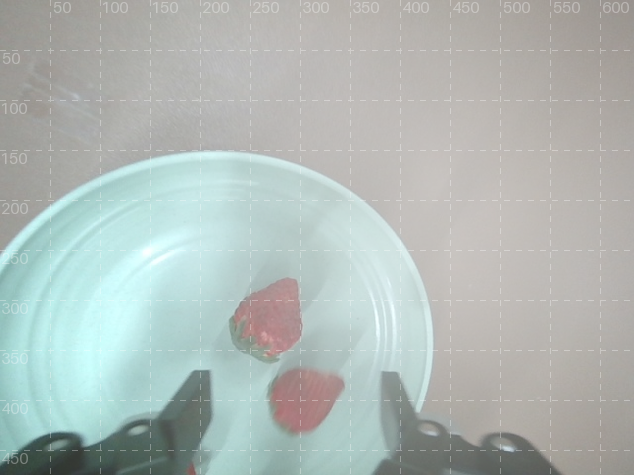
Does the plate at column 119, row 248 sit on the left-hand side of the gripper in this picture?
yep

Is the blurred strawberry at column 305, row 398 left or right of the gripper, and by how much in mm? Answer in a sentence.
The lateral offset of the blurred strawberry at column 305, row 398 from the gripper fingertips is 3 mm to the right.

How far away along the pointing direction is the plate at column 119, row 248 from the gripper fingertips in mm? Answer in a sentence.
The remaining forward travel before the fingers are even with the plate at column 119, row 248 is 8 mm.

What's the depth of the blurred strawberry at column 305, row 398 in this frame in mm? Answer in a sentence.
Measured from the camera, the blurred strawberry at column 305, row 398 is 186 mm away.

